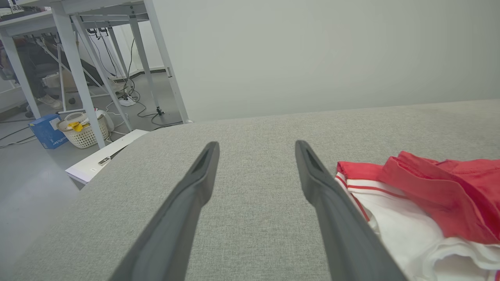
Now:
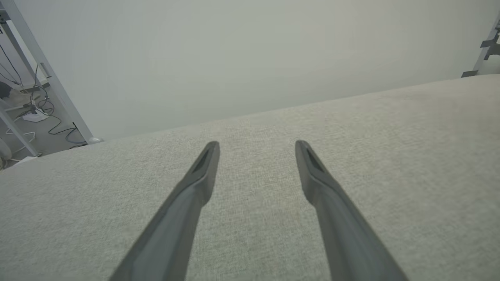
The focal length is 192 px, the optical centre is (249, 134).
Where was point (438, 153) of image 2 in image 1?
[418, 141]
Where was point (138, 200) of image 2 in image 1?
[250, 145]
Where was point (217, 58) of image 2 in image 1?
[283, 71]
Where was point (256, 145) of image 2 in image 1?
[309, 128]
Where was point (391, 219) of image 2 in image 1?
[374, 162]
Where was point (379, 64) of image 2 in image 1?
[417, 82]
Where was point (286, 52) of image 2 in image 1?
[336, 69]
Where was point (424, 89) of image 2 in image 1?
[439, 105]
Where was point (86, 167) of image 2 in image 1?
[215, 130]
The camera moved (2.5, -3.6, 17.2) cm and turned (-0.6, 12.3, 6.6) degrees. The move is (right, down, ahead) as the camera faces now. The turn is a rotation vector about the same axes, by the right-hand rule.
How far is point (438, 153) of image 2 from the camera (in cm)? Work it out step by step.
Same point in image 1: (418, 141)
Lens distortion: too large to triangulate
Depth by eye ≈ 16.3 cm
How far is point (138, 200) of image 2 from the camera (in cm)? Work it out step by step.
Same point in image 1: (250, 145)
Lens distortion: small
Corrected for the turn = (250, 145) rotated by (0.6, -12.3, -6.6) degrees = (209, 145)
Shift in x = 209 - 138 = 71 px
Pixels from centre = 209 - 249 = -40 px
Depth = (focal length * move right - pixels from centre * move ahead) / shift = (192 * 2.5 - (-40) * 17.2) / 71 = (480 - (-688)) / 71 = 1168 / 71 = 16.5 cm
